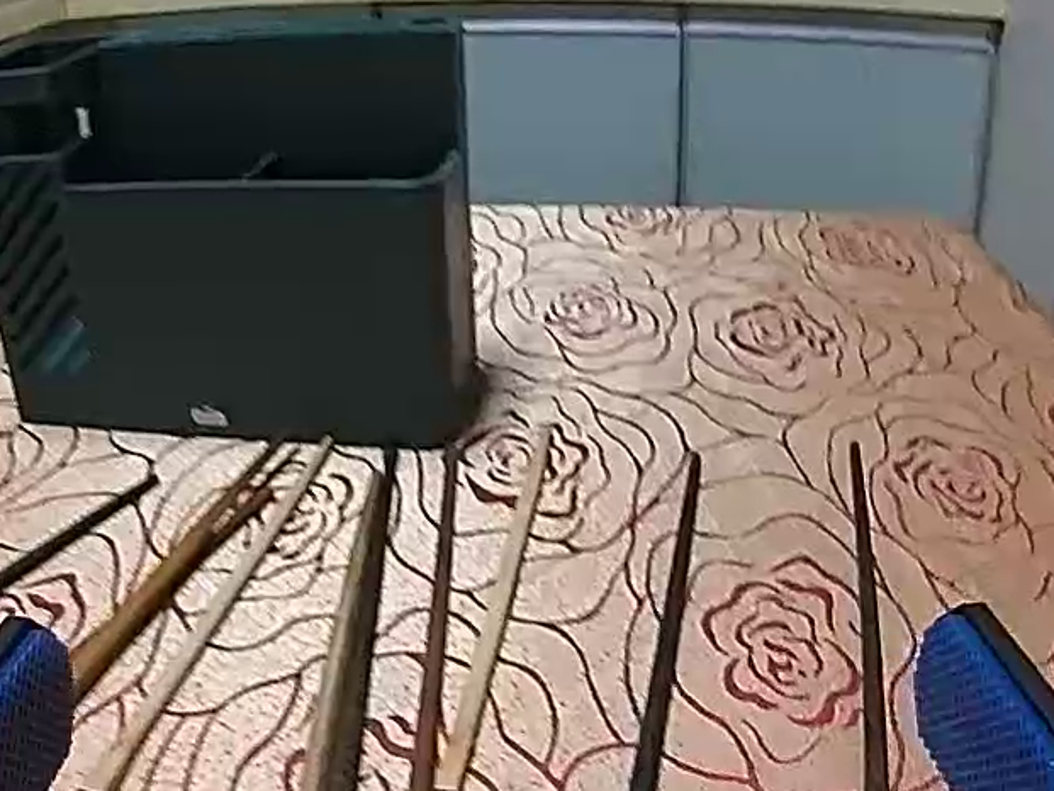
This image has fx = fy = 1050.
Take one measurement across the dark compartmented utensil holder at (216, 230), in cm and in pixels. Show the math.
Physical size ≈ 16.7 cm
Opposite edges: (205, 33), (227, 431)
Size in pixels = √((227 - 205)² + (431 - 33)²) = 399 px
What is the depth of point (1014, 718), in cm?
8.8
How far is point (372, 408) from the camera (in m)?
0.422
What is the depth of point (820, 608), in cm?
32.7
